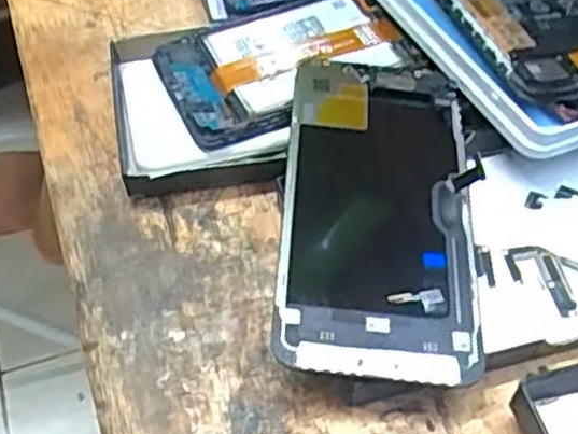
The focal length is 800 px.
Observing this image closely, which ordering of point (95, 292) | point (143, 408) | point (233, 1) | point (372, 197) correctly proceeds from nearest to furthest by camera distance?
1. point (143, 408)
2. point (95, 292)
3. point (233, 1)
4. point (372, 197)

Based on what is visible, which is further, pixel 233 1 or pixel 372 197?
pixel 372 197

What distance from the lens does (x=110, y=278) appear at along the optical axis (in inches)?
12.93

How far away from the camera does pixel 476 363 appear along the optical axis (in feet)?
0.939

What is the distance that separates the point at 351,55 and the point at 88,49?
0.453 ft

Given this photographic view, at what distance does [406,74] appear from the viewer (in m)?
0.362

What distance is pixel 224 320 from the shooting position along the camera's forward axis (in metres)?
0.317

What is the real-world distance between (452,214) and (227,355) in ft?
0.348

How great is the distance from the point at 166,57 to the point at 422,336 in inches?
7.06

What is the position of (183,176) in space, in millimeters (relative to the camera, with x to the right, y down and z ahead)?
(-46, -18, 347)

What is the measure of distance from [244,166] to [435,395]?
126 millimetres

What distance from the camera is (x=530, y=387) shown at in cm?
28.4

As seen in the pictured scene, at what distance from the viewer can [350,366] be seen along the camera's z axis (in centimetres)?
27.9

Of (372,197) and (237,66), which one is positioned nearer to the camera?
(237,66)

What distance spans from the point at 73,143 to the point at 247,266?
0.355 feet

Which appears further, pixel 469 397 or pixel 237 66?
pixel 237 66

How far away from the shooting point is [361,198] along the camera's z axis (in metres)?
0.611

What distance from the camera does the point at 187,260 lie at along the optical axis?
334 mm

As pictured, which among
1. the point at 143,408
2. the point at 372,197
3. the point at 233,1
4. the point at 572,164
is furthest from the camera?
the point at 372,197

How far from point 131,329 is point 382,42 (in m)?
0.178

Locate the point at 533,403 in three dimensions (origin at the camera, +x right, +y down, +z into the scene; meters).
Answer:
(0.084, 0.064, 0.281)

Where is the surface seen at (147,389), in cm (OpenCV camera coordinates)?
(-5.3, 6.4, 29.8)

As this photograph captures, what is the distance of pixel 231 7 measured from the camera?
16.47 inches
